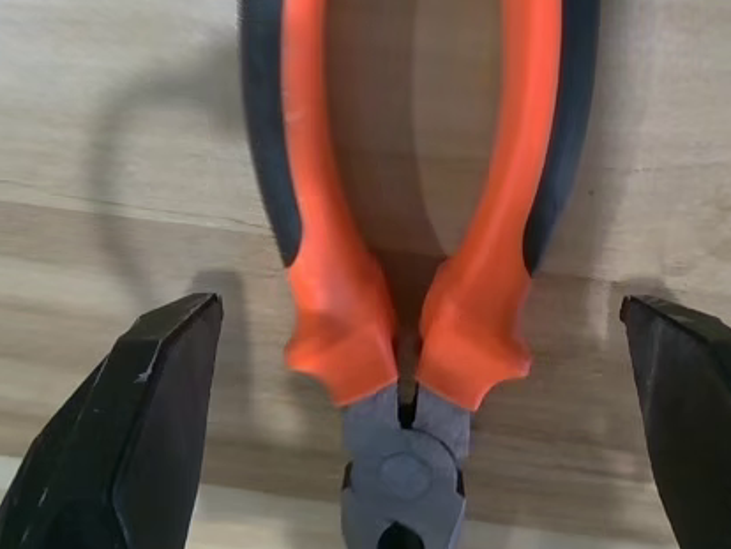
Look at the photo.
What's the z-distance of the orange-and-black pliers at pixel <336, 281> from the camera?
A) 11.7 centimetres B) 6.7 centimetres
A
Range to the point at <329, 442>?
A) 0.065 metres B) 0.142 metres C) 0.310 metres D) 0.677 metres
B
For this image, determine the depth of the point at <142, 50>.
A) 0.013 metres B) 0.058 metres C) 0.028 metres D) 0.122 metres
D
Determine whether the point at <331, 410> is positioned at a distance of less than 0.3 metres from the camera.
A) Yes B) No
A
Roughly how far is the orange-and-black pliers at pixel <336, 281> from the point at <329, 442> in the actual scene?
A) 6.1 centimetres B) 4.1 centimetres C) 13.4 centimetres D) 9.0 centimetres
B
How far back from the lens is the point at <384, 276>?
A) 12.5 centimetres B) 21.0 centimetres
A
